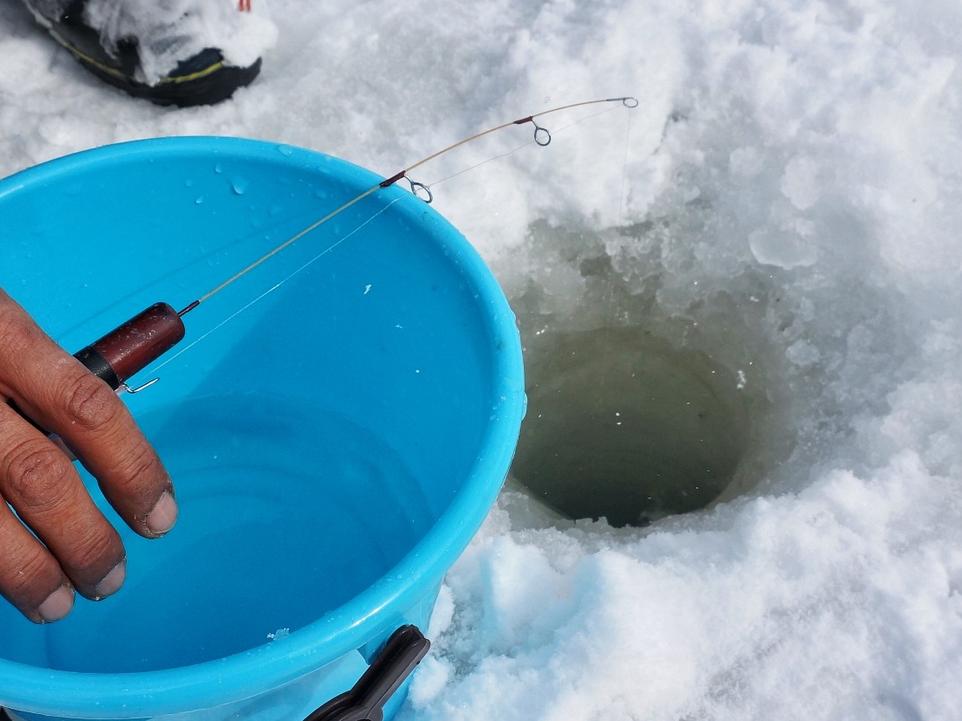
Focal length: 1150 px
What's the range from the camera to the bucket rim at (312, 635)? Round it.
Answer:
Looking through the camera, the bucket rim at (312, 635) is about 35 centimeters away.
